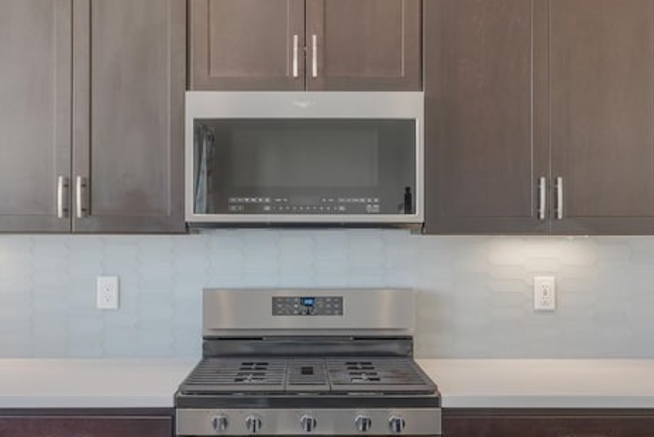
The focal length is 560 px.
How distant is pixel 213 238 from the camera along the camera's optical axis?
210cm

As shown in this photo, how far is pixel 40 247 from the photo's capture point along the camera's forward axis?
207 centimetres

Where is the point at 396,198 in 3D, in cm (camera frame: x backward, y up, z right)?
(-175, 6, 21)

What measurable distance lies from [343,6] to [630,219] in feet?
3.74

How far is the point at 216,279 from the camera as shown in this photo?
6.87 ft

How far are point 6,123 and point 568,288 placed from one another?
6.74ft

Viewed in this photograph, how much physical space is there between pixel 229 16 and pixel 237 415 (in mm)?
1214

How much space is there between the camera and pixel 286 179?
5.71 ft

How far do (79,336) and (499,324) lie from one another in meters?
1.58

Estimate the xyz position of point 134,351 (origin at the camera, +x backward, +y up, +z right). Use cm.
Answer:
(-208, -50, -72)

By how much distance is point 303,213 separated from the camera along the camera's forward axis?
68.1 inches

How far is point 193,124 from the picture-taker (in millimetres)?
1732

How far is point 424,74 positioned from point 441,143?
23cm

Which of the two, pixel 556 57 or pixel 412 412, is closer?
pixel 412 412

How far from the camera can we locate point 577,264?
2155 millimetres

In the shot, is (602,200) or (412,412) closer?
(412,412)

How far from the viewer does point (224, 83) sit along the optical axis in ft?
5.84

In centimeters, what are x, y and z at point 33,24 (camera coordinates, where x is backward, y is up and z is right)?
(-177, 62, -94)

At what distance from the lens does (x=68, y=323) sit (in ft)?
6.79

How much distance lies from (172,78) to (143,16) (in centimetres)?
22
